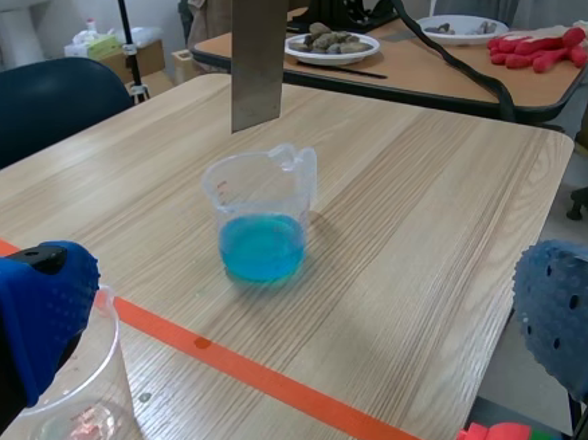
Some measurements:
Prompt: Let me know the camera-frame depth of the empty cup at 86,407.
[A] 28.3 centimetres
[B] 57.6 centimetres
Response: A

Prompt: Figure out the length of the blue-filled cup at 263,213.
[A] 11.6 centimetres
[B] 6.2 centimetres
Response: A

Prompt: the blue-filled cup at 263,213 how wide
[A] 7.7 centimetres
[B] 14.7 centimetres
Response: A

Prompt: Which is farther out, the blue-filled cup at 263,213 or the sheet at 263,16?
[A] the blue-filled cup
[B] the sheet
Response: A

